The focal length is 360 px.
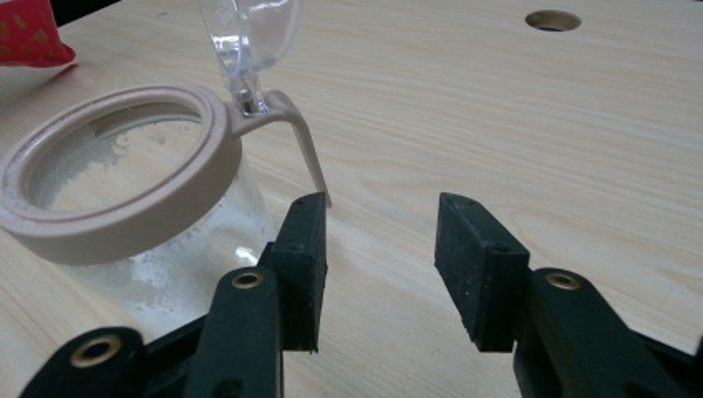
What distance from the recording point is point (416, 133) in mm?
255

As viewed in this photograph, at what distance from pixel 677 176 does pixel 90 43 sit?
1.853ft

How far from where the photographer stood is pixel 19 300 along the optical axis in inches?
7.67

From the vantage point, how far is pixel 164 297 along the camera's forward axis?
0.429 ft

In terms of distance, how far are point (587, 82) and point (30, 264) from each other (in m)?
0.400

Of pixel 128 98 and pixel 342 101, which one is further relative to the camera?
pixel 342 101

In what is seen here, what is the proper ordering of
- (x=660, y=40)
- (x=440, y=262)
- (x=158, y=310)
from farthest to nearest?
(x=660, y=40) > (x=158, y=310) > (x=440, y=262)

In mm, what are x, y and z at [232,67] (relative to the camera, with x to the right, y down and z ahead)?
(-39, -44, 119)

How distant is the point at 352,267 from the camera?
0.619ft

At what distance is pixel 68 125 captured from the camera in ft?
0.454

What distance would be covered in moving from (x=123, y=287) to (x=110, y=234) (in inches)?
1.15

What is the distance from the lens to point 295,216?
0.090 m

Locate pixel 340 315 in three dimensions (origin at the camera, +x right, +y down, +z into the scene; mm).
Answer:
(-5, 56, 172)

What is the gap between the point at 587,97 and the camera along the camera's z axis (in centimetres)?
26.5

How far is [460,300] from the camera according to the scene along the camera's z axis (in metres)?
0.086

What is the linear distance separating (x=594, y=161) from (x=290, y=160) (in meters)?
0.194

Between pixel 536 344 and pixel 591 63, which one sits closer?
pixel 536 344
